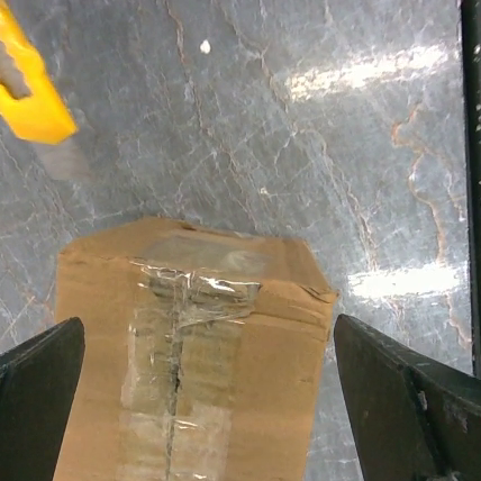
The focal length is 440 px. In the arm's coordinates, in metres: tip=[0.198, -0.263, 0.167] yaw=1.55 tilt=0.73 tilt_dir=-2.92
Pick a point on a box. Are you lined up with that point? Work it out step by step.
Box: at (208, 323)
Spot straight below the gripper: (220, 310)
Error right in the image: about -0.005 m
Error up in the image: about -0.005 m
Image right, in the arm's axes = (cos(yaw), sin(yaw)) = (cos(1.55), sin(1.55)) = (0.021, 1.000)
Image up, in the arm's axes = (-sin(yaw), cos(yaw)) = (-1.000, 0.021)
Move = error right * image right + error up * image up = -0.005 * (0.021, 1.000) + (-0.005) * (-1.000, 0.021) = (0.005, -0.005) m
Target = tip + move = (0.198, -0.263) + (0.005, -0.005) = (0.203, -0.268) m
Distance to move = sqrt(0.005^2 + (-0.005)^2) = 0.007 m
Lined up (within 0.02 m)? 0.007 < 0.02, so yes
